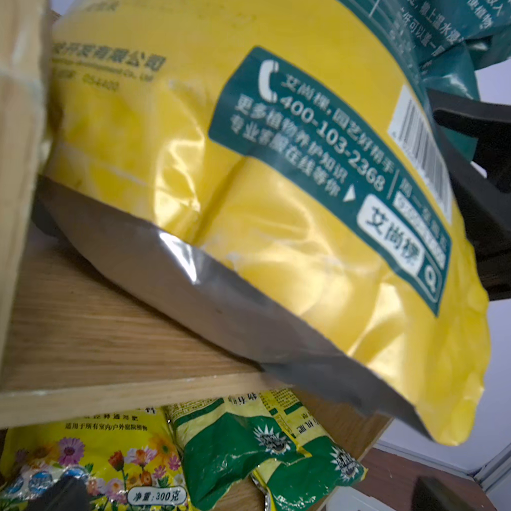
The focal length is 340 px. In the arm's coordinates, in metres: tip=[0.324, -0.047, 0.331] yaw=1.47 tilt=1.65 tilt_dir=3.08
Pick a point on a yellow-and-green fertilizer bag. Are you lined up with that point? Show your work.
Yellow-and-green fertilizer bag: pixel (245, 184)
Going straight down, the gripper lands at: (244, 471)
Gap right in the picture ≈ -0.032 m
Gap up in the picture ≈ 0.007 m
Picture right, in the arm's axes = (cos(yaw), sin(yaw)) = (cos(1.47), sin(1.47)) = (0.101, 0.995)
Picture up, in the arm's axes = (-sin(yaw), cos(yaw)) = (-0.995, 0.101)
Move = gap right × picture right + gap up × picture up = -0.032 × (0.101, 0.995) + 0.007 × (-0.995, 0.101) = (-0.010, -0.031) m
Target = tip + move = (0.324, -0.047) + (-0.010, -0.031) = (0.314, -0.078) m
Length of the move = √((-0.010)² + (-0.031)²) = 0.033 m
Lined up (within 0.02 m)? 0.033 ≥ 0.02, so no
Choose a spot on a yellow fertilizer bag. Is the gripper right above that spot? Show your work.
Yellow fertilizer bag: pixel (116, 450)
Going straight down, the gripper lands at: (244, 471)
Gap right in the picture ≈ -0.033 m
Gap up in the picture ≈ 0.089 m
Picture right, in the arm's axes = (cos(yaw), sin(yaw)) = (cos(1.47), sin(1.47)) = (0.101, 0.995)
Picture up, in the arm's axes = (-sin(yaw), cos(yaw)) = (-0.995, 0.101)
Move = gap right × picture right + gap up × picture up = -0.033 × (0.101, 0.995) + 0.089 × (-0.995, 0.101) = (-0.092, -0.024) m
Target = tip + move = (0.324, -0.047) + (-0.092, -0.024) = (0.232, -0.071) m
Length of the move = √((-0.092)² + (-0.024)²) = 0.095 m
Lined up (within 0.02 m)? 0.095 ≥ 0.02, so no
